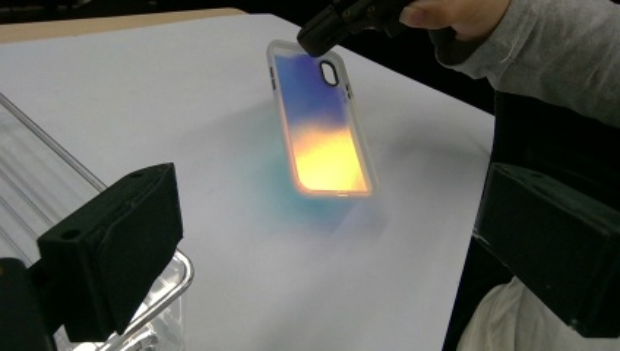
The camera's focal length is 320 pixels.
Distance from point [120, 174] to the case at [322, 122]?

Just about 16.4 cm.

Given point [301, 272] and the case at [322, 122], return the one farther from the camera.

The farther one is the case at [322, 122].

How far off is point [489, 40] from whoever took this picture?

Maybe 28.2 cm.

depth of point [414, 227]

Its depth is about 28.7 cm.

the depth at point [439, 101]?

It's about 54.2 cm away.

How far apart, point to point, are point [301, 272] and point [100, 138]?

My estimate is 20.4 cm.

